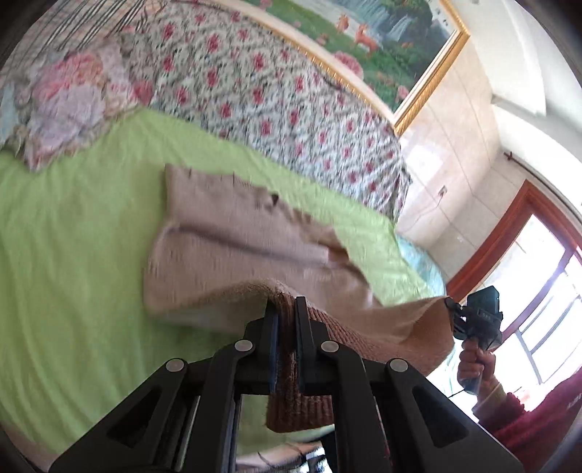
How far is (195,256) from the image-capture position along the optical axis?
1.044 ft

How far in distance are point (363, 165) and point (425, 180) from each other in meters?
0.772

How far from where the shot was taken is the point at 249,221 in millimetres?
476

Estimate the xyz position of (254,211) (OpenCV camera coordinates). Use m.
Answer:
(-0.078, -0.081, 0.519)

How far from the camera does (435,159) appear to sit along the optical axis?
1.225 m

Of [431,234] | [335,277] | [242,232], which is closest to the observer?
[242,232]

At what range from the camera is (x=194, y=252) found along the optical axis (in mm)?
323

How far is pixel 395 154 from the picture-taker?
944 mm

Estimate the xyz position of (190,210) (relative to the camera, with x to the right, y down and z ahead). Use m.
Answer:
(-0.176, -0.064, 0.379)

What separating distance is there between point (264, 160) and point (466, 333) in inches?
28.71

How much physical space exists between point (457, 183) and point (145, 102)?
2.068 m

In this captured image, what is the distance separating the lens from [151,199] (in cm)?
34.4

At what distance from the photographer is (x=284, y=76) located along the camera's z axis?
1.793ft

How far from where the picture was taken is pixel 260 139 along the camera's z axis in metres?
0.675

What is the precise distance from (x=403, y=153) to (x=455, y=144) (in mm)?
543

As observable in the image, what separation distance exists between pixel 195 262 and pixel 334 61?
983mm

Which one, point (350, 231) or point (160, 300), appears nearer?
point (160, 300)

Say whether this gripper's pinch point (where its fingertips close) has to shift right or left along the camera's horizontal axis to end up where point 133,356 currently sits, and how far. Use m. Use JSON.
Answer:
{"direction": "left", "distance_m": 0.158}

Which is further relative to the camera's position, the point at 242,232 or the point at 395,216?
the point at 395,216

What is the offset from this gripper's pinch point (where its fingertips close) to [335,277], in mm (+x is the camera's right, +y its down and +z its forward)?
(110, 38, 379)

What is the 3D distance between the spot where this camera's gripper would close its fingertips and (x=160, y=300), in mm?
185

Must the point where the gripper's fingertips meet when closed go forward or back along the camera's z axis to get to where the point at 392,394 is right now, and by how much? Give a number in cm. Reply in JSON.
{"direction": "back", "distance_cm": 7.5}

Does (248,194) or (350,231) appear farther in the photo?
(350,231)

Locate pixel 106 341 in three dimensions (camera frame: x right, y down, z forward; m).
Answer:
(-0.187, 0.097, 0.160)

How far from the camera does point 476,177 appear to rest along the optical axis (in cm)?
142.8

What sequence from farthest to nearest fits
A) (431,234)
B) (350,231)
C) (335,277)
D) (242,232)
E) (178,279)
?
(431,234)
(350,231)
(335,277)
(242,232)
(178,279)

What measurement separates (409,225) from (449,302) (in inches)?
57.72
